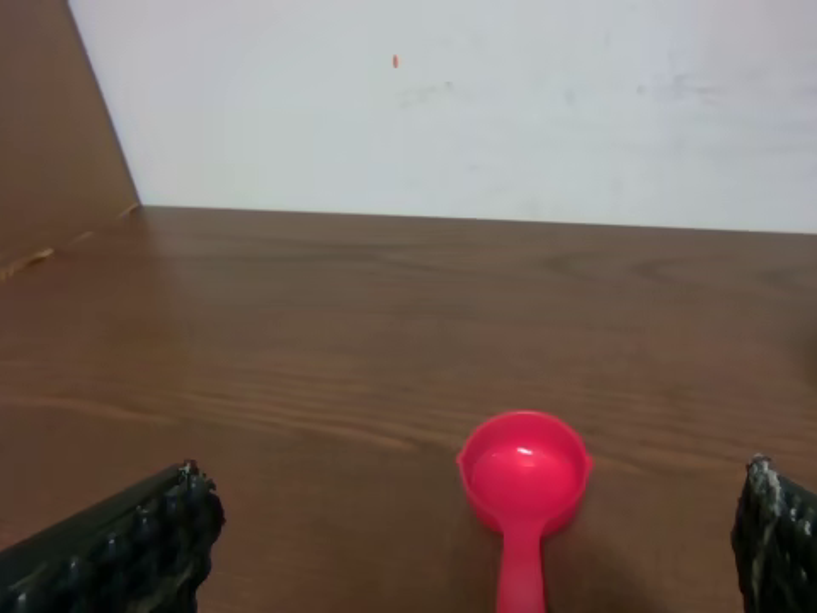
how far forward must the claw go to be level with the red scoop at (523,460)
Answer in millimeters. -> 161 mm
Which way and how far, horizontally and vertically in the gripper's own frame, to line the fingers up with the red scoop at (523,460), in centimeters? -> 2.3 cm right; 13.3 cm down
